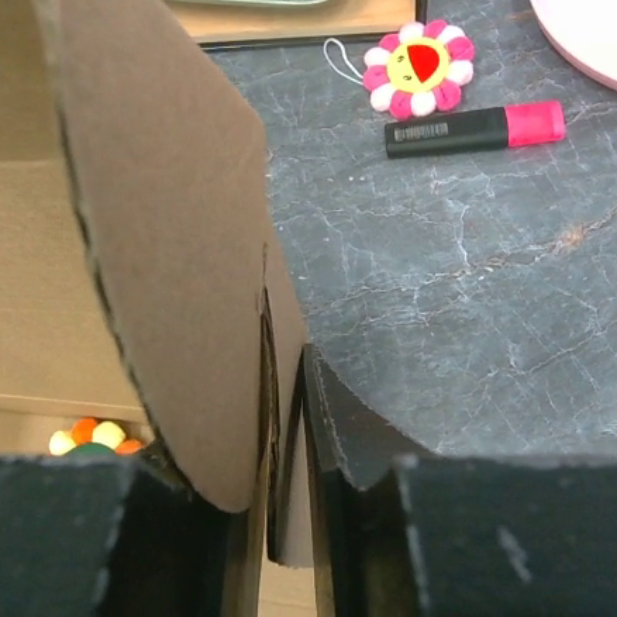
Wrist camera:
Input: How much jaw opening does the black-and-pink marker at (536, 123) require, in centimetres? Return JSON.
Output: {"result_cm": 2.5}
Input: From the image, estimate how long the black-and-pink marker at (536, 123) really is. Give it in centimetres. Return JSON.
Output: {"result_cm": 10.5}
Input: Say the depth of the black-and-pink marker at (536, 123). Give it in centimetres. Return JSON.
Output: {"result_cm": 32.6}
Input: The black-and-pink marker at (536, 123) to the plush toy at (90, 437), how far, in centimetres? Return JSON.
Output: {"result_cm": 31.5}
